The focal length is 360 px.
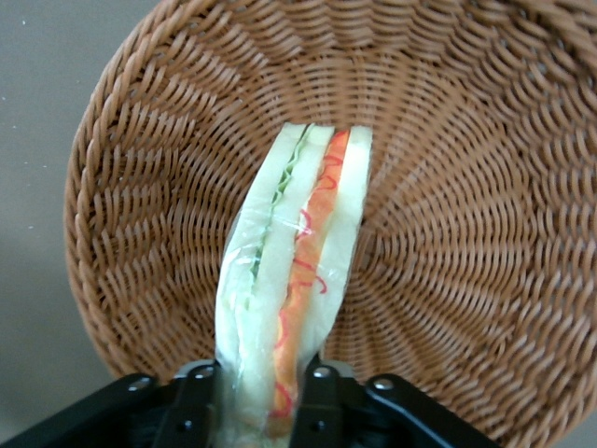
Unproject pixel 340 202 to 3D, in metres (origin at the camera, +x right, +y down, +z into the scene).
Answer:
(0.017, -0.011, 0.155)

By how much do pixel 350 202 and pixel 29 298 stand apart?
0.806ft

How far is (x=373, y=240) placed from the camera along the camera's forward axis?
0.717ft

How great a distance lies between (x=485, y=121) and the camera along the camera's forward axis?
0.199m

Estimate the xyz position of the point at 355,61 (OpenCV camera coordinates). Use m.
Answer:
(0.030, -0.091, 0.196)

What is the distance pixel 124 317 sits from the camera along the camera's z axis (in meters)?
0.204

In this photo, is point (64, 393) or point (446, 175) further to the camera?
point (64, 393)

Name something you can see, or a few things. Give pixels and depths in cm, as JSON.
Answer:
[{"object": "sandwich", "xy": [298, 280], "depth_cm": 13.6}]

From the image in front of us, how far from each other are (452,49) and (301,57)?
7.8 cm

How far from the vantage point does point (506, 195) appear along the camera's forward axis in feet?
0.673

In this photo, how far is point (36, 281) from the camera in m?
0.253

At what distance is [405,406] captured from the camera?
9.9 cm

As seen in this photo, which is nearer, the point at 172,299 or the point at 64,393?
the point at 172,299

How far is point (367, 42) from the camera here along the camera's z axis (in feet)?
0.627

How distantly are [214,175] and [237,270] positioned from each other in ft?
0.307

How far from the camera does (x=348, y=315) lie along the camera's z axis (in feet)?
0.746

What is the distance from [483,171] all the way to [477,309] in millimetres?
84

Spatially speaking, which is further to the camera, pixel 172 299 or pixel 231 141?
pixel 172 299
